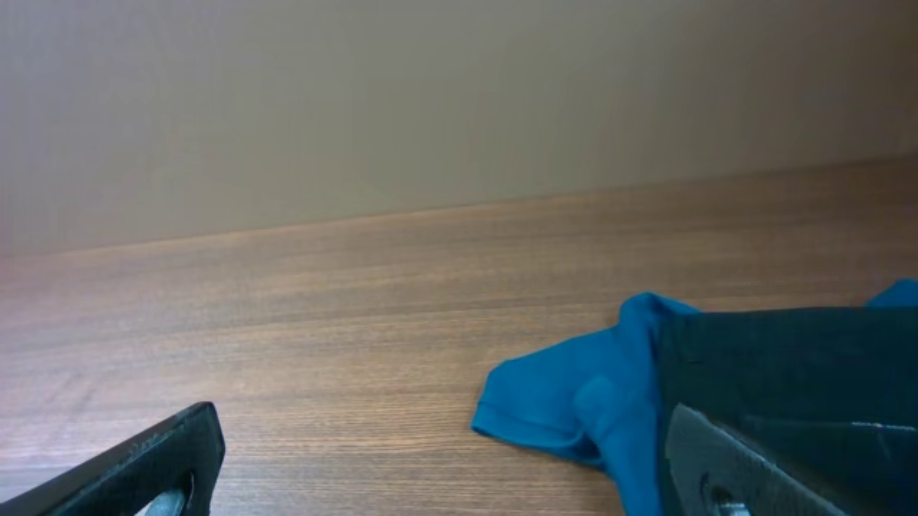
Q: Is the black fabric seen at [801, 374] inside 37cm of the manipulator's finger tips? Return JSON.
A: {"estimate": true}
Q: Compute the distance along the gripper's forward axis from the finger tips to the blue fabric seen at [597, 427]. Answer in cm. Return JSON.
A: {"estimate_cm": 12.5}
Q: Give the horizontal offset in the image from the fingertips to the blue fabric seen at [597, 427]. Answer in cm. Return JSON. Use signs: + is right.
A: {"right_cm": 7.9}
